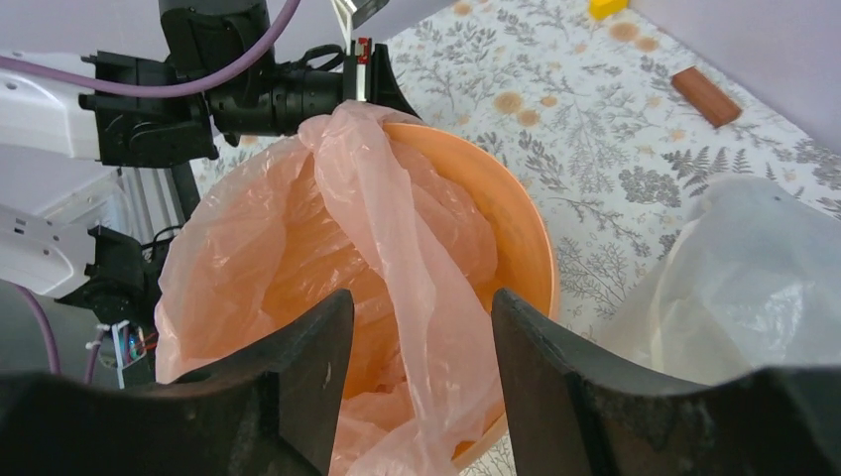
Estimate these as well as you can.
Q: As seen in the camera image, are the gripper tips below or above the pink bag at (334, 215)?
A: In the camera image, the gripper tips are below the pink bag at (334, 215).
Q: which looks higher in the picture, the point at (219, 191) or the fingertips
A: The point at (219, 191) is higher in the picture.
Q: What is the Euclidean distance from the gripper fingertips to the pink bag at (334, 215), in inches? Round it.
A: Distance is 6 in.
